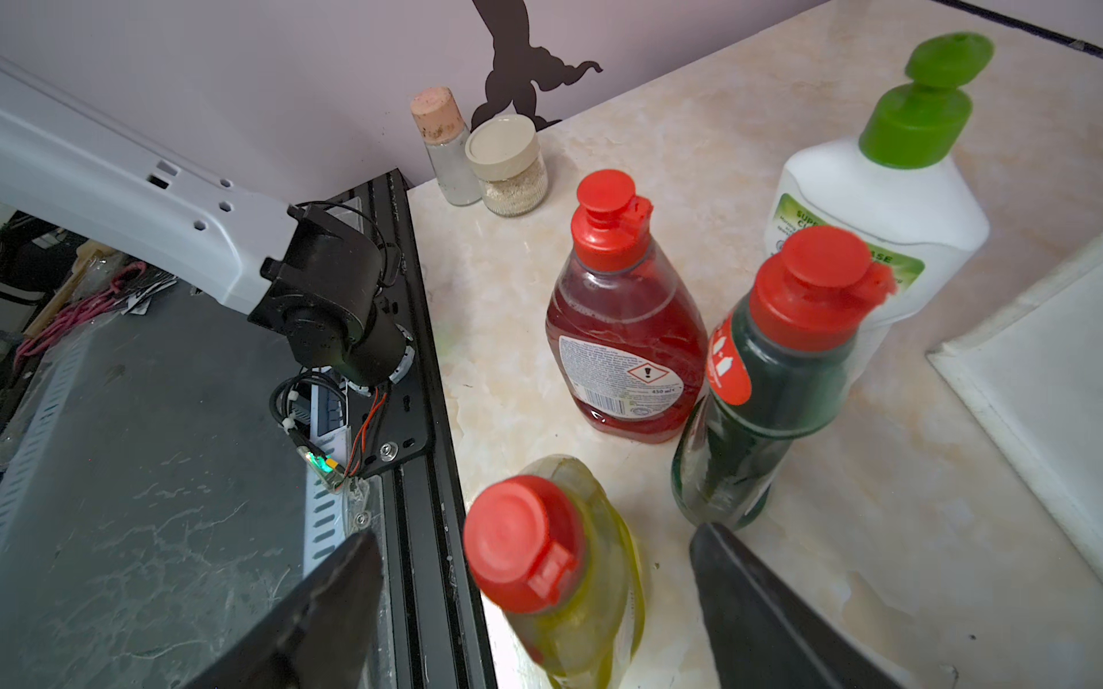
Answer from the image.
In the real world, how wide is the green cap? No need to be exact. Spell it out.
twenty-seven millimetres
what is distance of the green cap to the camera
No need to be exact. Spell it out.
one hundred fifty-one millimetres
